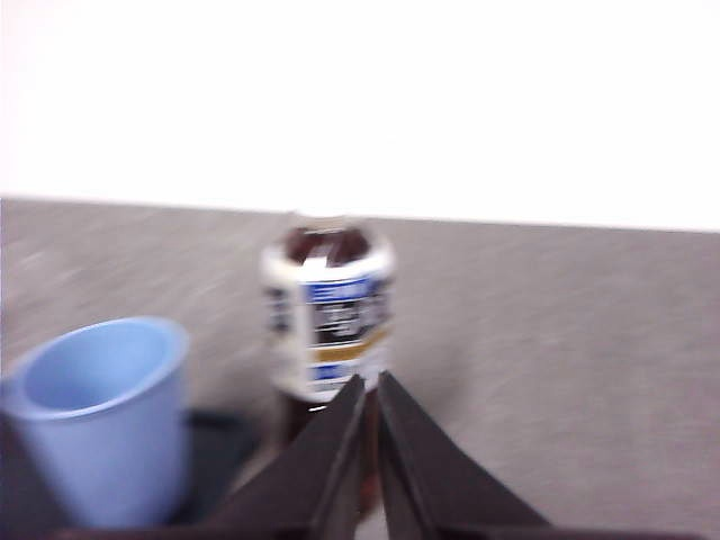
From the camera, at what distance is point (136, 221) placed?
724 millimetres

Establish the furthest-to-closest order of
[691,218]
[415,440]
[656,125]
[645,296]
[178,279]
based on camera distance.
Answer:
[691,218] → [656,125] → [178,279] → [645,296] → [415,440]

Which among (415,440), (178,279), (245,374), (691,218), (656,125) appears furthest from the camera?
(691,218)

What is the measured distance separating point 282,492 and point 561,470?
0.317 m

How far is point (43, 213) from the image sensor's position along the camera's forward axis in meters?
0.751

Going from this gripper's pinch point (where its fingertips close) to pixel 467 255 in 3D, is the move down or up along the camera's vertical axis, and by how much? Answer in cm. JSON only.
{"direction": "up", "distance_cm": 4.5}

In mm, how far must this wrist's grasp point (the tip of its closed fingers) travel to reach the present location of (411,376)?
309

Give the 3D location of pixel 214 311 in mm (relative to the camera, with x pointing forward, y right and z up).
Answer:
(517, -158, -43)

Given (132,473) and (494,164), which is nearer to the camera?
(132,473)

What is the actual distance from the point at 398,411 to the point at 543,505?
0.881 feet

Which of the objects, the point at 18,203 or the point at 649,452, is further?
the point at 18,203

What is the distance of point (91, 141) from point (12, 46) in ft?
0.505

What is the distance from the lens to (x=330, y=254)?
0.757 ft

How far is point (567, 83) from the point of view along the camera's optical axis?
613mm

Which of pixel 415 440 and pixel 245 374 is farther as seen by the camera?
pixel 245 374

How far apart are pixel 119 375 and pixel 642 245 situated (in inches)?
23.86

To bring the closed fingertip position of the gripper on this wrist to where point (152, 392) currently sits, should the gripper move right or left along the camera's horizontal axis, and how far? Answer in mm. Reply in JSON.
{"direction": "left", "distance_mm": 109}

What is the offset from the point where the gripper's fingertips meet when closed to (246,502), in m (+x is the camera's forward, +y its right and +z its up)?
(-0.052, -0.018, -0.003)

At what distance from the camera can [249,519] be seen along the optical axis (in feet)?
0.222

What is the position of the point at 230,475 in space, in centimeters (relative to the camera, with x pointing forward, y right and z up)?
(32.8, -9.0, -13.3)

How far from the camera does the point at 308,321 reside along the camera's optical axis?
0.237 meters

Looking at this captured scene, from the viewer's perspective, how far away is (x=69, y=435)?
0.242 metres

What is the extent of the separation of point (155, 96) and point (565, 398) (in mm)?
635

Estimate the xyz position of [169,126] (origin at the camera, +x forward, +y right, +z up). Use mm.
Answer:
(717, -281, 200)

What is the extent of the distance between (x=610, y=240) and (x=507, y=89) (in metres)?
0.234

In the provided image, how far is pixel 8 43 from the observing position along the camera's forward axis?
2.265 ft

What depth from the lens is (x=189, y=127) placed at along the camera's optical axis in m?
0.713
